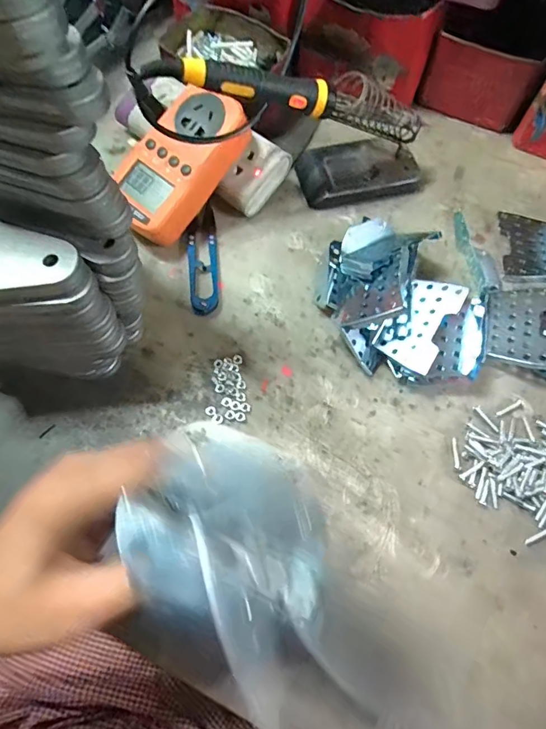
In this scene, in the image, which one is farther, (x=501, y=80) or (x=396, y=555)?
(x=501, y=80)

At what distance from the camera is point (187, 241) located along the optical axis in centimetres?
37.5

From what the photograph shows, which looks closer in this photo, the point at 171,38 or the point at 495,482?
the point at 495,482

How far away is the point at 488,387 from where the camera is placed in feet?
1.09

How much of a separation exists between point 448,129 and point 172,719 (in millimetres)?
616

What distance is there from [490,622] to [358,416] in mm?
149

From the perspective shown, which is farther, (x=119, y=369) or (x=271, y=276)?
(x=271, y=276)

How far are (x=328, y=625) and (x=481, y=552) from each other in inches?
4.33

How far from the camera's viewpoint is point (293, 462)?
1.000 ft

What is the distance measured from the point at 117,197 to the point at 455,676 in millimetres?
333

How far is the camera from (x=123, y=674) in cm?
38.9

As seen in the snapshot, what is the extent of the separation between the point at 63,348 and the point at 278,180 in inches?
9.11

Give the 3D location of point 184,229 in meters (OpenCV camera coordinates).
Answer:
(-0.075, -0.115, 0.372)

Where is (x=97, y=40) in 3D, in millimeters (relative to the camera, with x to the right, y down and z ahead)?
(-181, -333, 449)

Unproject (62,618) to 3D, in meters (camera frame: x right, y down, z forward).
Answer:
(-0.080, 0.096, 0.165)

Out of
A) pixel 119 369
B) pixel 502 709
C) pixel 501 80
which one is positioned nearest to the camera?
pixel 502 709

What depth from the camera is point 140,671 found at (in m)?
0.39

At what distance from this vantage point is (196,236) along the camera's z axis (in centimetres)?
37.7

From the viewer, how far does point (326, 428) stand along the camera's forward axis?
0.32 meters

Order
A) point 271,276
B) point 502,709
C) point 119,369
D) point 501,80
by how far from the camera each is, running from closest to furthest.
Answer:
point 502,709 < point 119,369 < point 271,276 < point 501,80

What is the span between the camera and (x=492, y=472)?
0.972 ft

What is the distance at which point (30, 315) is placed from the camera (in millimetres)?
245

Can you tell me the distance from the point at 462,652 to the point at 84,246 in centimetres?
32.5
